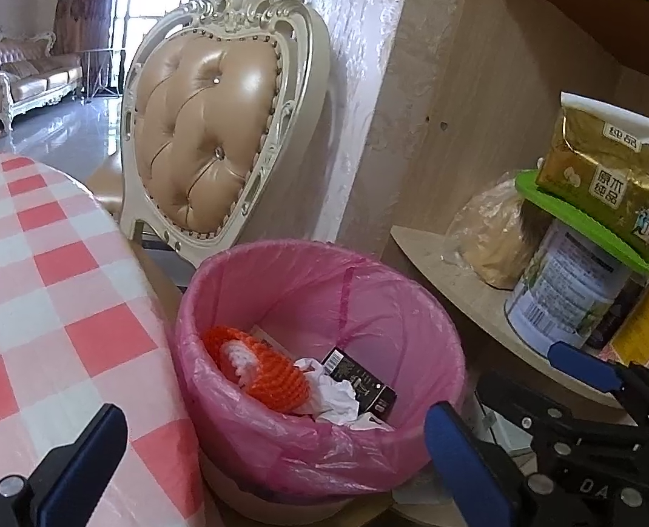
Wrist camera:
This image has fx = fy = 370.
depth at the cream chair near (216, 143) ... 21.9 inches.
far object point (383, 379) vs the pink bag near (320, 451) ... Point (383, 379).
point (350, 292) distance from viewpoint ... 16.4 inches.
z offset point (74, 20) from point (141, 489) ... 134.7 inches.
